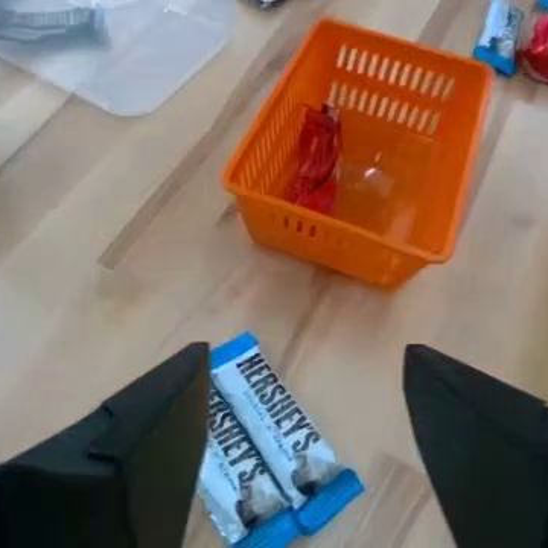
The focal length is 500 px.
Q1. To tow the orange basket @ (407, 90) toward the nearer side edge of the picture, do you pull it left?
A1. no

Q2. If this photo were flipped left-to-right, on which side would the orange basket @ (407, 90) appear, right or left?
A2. left

